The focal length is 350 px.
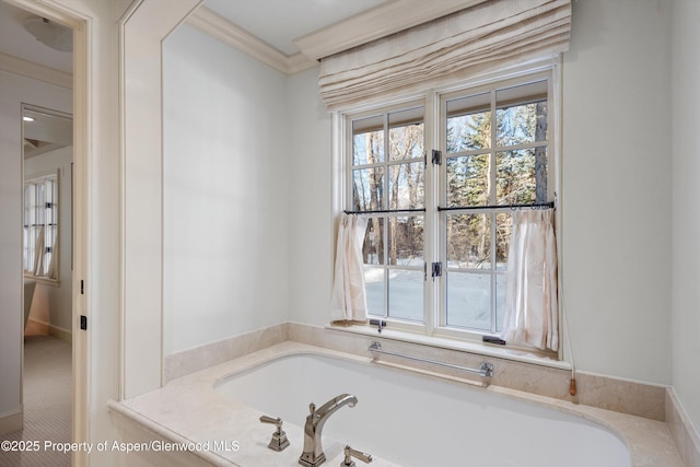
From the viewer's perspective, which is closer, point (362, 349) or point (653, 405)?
point (653, 405)

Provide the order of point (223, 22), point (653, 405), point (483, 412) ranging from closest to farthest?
1. point (653, 405)
2. point (483, 412)
3. point (223, 22)

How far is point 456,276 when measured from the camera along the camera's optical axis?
2.02m

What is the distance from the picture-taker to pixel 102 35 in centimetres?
154

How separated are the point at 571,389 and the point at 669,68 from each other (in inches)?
54.8

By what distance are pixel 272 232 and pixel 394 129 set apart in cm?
108

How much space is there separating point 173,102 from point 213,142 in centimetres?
30

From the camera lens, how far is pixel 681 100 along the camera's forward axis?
4.01 ft

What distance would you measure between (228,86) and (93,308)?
4.70 ft

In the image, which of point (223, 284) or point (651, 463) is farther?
point (223, 284)

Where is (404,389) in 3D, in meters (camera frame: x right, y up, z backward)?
(0.30, -0.88, -1.95)

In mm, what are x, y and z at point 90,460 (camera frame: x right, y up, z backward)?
(-1113, -974, -1484)

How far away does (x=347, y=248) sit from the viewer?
2.29m

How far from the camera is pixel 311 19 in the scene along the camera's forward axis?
204 cm

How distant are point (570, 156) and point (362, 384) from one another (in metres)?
1.64

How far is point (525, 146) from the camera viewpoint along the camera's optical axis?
1813 millimetres

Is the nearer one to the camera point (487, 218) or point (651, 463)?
point (651, 463)

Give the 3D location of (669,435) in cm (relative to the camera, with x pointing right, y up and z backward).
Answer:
(119, -75, -129)

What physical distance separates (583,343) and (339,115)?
6.24 ft

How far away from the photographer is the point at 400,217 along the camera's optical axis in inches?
87.9

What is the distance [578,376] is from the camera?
1547 millimetres

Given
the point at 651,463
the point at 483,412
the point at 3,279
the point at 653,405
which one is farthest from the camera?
the point at 3,279

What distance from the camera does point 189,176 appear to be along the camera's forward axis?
1.93m
